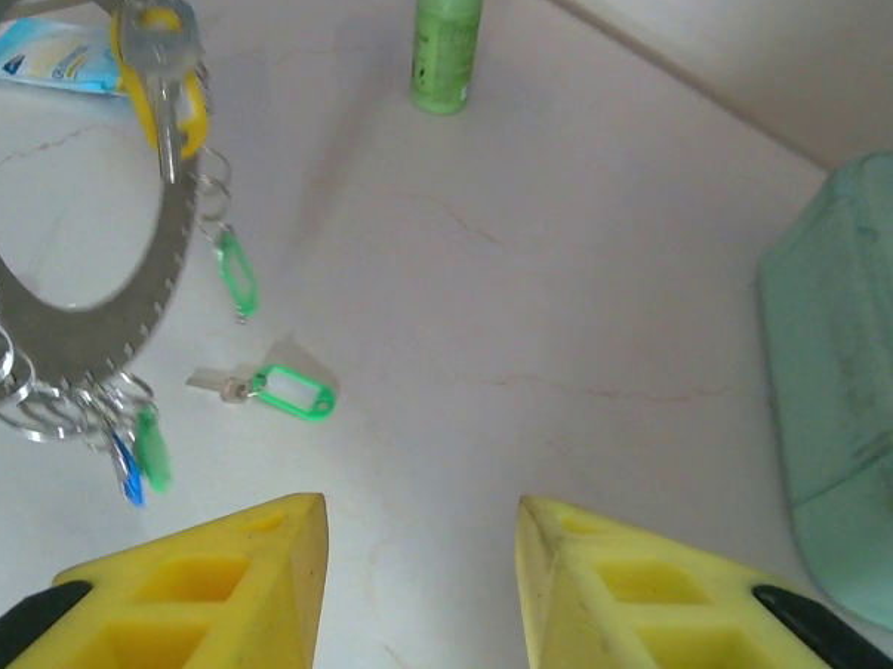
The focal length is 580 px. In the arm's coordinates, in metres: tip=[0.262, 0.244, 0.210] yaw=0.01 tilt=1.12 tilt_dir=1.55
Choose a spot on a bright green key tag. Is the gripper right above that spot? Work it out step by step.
Bright green key tag: at (279, 387)
Spot straight below the gripper: (385, 666)
Offset right in the image ~ -0.066 m
Offset up in the image ~ 0.133 m
Image right, in the arm's axes = (cos(yaw), sin(yaw)) = (cos(0.01), sin(0.01)) = (1.000, 0.010)
Image up, in the arm's axes = (-sin(yaw), cos(yaw)) = (-0.010, 1.000)
Move = offset right * image right + offset up * image up = -0.066 * (1.000, 0.010) + 0.133 * (-0.010, 1.000) = (-0.067, 0.132) m
New position = tip + move = (0.262, 0.244) + (-0.067, 0.132) = (0.195, 0.376) m
Length of the move = sqrt((-0.067)**2 + 0.132**2) = 0.148 m
Lined up (within 0.02 m)? 0.148 >= 0.02, so no
